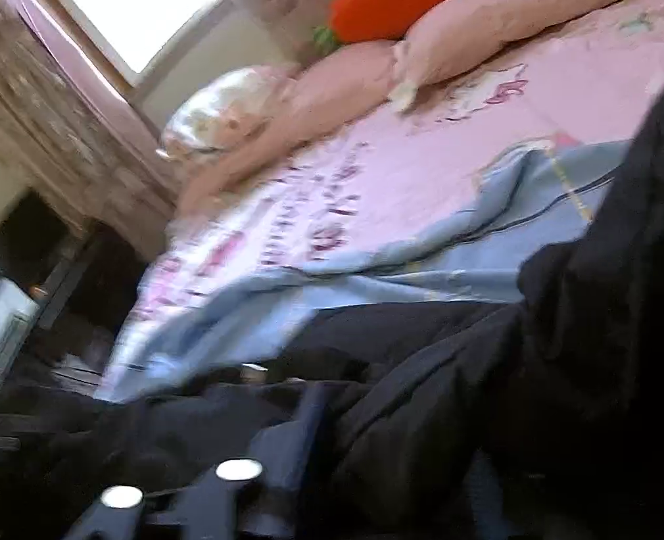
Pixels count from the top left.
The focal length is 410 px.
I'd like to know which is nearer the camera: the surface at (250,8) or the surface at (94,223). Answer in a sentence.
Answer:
The surface at (250,8) is closest.
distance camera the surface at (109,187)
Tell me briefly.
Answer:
Around 1.34 meters.
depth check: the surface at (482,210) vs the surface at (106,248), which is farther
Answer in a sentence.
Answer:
The surface at (106,248) is more distant.
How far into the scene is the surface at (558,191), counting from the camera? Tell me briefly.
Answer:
Depth: 0.30 meters.
